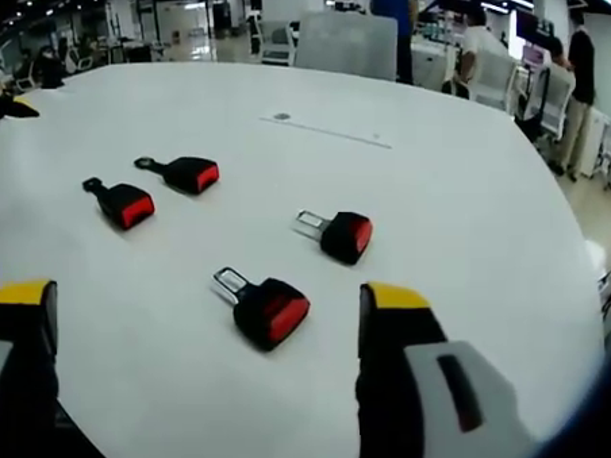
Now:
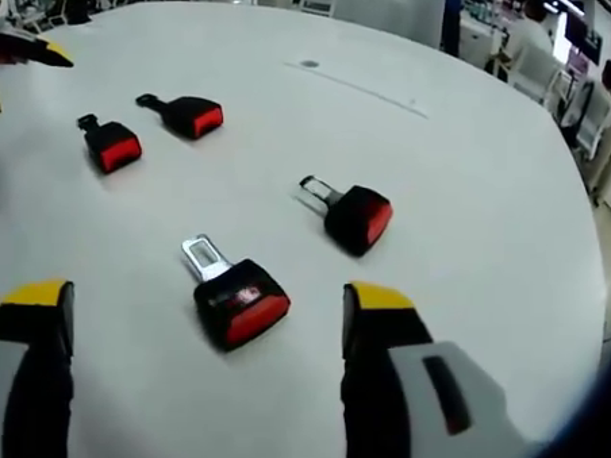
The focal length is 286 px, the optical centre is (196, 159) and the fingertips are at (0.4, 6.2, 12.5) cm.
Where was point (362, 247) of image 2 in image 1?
[354, 257]
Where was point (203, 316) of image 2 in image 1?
[242, 327]
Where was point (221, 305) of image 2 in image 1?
[258, 313]
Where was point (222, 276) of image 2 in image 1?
[253, 292]
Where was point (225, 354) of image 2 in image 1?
[266, 353]
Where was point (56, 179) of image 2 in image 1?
[76, 238]
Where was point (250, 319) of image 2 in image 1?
[284, 320]
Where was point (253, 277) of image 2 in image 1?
[278, 289]
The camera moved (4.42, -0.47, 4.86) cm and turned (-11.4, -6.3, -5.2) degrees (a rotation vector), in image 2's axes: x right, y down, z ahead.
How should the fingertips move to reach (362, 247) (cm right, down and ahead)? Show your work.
Same point in image 1: (354, 257)
Lens distortion: too large to triangulate
Estimated depth: about 18.0 cm
Right of the camera: about 12.5 cm
Down from the camera: about 6.6 cm
From the fingertips = (right, down, depth) - fingertips = (12.5, 6.6, 18.0) - (0.4, 6.2, 12.5) = (12.1, 0.4, 5.5) cm
Between the fingers? no
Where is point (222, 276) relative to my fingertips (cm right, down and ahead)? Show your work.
Same point in image 1: (253, 292)
Lens distortion: large, but it has little effect on this depth
With the camera's turn undone = (253, 292) rotated by (11.4, 6.3, 5.2) degrees = (272, 236)
Shift in x = 272 - 222 = 50 px
Pixels from centre = 272 - 196 = 76 px
Depth = (focal length * move right - pixels from centre * move ahead) / shift = (286 * 4.42 - 76 * 4.86) / 50 = (1264.12 - 369.36) / 50 = 894.76 / 50 = 17.9 cm
Right of the camera: about 1.7 cm
Down from the camera: about 7.8 cm
From the fingertips = (right, down, depth) - fingertips = (1.7, 7.8, 17.9) - (0.4, 6.2, 12.5) = (1.3, 1.6, 5.4) cm
Between the fingers? no
